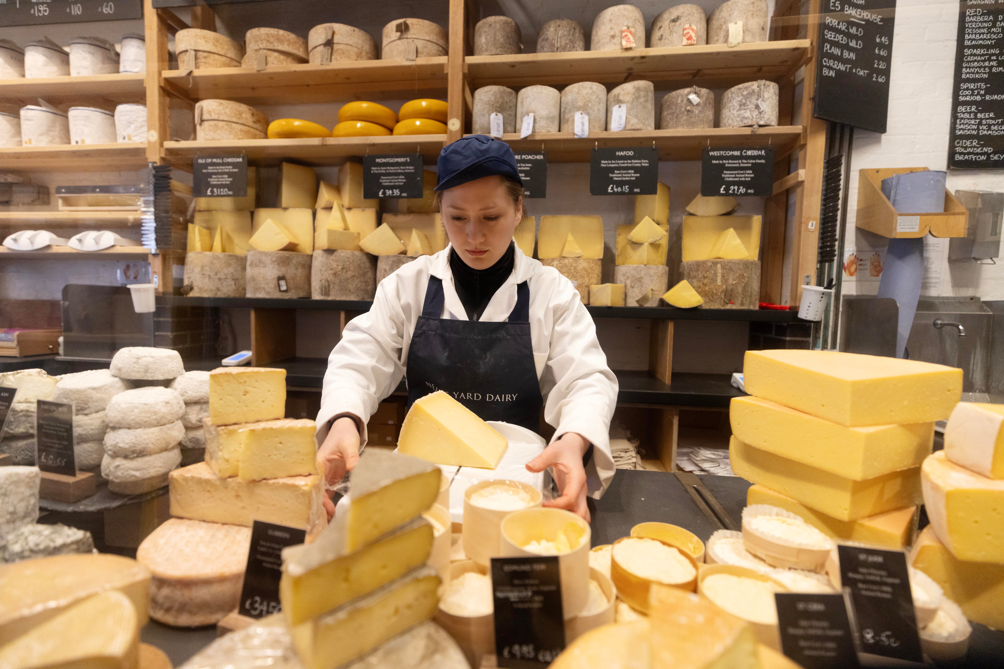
Q: Nearer to camera: the navy blue cap, or pixel (571, 117)? Format: JSON
A: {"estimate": "navy blue cap"}
Q: Estimate the camera's range to the wooden shelf at pixel (645, 66). In feet, please. Round it. Format: JSON
A: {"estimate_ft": 6}
Q: What's the camera's distance to the white crumbly cheese at pixel (654, 561) (feet)? Round it. Format: JSON
A: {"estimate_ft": 2}
Q: What distance separates the white work coat at pixel (550, 337) from the rectangular cheese block at pixel (853, 385) (feet)? Round it. Format: JSON
A: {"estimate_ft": 2}
Q: distance from camera to the white work coat (feet)? Round it. Format: JSON
A: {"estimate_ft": 4}
Q: Tell me if the grey mouldy rind cheese at pixel (343, 275) is farther away than the rectangular cheese block at pixel (853, 385). Format: JSON
A: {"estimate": true}
Q: What depth does the camera see pixel (437, 281) at (feet)? Round it. Format: JSON
A: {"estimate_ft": 5}
